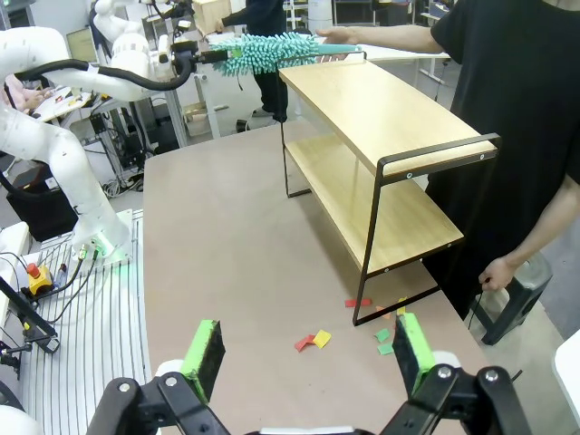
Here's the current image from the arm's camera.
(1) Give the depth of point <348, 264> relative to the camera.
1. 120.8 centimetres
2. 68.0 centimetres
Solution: 2.
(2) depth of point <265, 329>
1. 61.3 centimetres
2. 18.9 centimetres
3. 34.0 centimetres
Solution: 1.
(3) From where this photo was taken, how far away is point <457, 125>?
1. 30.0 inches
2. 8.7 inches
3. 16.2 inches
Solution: 3.
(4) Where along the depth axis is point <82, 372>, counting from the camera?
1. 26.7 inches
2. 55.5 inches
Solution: 1.
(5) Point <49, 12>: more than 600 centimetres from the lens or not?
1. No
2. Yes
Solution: 1.
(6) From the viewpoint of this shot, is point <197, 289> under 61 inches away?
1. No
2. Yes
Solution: 2.
